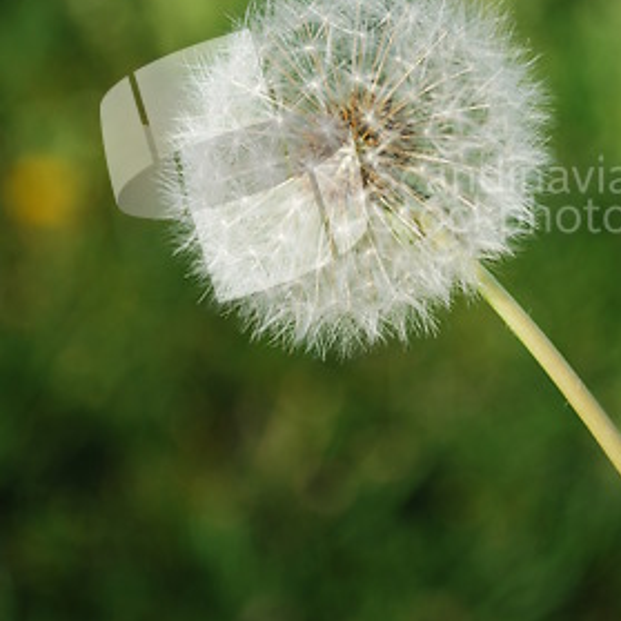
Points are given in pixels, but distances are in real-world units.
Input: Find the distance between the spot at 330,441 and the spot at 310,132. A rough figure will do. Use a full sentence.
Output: The straight-line distance between the spot at 330,441 and the spot at 310,132 is 10 centimeters.
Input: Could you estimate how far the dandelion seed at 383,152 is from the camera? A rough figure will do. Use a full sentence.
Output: Along the camera's viewing axis, the dandelion seed at 383,152 is 24 centimeters out.
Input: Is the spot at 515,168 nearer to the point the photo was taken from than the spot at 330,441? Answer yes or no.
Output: Yes.
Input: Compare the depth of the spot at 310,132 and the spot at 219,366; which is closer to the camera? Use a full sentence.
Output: Comparing how far the spot at 310,132 and the spot at 219,366 are from the camera, the nearer is the spot at 310,132.
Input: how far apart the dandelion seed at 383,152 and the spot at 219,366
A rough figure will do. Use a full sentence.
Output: A straight line from the dandelion seed at 383,152 to the spot at 219,366 would be 10 centimeters long.
